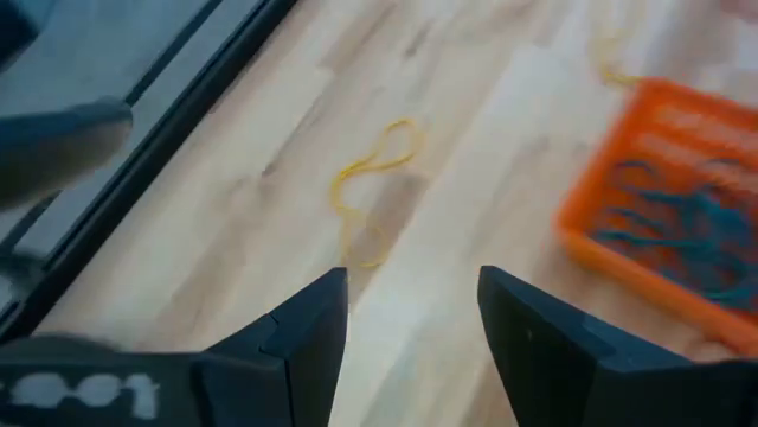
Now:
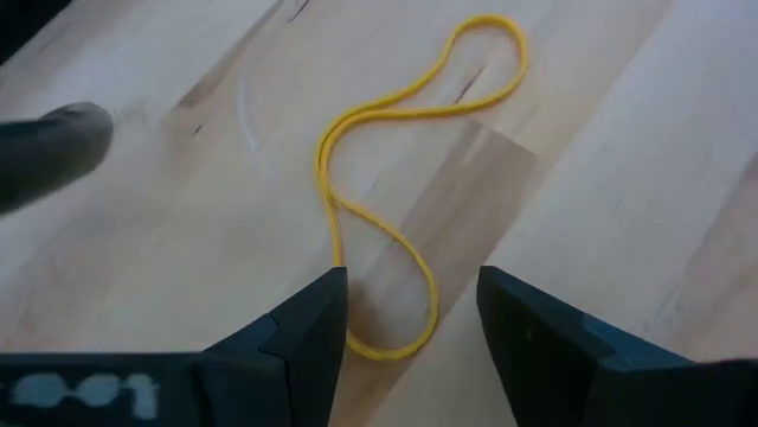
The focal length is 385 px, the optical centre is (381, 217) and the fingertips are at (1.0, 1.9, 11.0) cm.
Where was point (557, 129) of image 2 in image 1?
[435, 167]
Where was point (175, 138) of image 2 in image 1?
[262, 194]
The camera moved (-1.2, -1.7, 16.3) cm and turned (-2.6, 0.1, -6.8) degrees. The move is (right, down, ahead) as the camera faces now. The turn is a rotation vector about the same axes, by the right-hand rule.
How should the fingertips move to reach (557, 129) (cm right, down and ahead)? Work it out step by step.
Same point in image 1: (435, 167)
Lens distortion: small
Without the rotation = (435, 167) rotated by (2.6, -0.1, 6.8) degrees = (441, 156)
Shift in x = 441 − 557 = -116 px
Pixels from centre = 441 − 381 = 60 px
Depth = (focal length × move right − pixels from centre × move ahead) ÷ shift = (385 × (-1.2) − 60 × 16.3) ÷ (-116) = (-462 − 978) ÷ (-116) = -1440 ÷ (-116) = 12.4 cm
Right of the camera = (x − centre x) × depth ÷ focal length = (557 − 381) × 12.4 ÷ 385 = 5.7 cm
Down from the camera = (y − centre y) × depth ÷ focal length = (129 − 217) × 12.4 ÷ 385 = -2.8 cm
Offset = (right, down, depth) − fingertips = (5.7, -2.8, 12.4) − (1.0, 1.9, 11.0) = (4.7, -4.7, 1.4) cm
Between the fingers? no
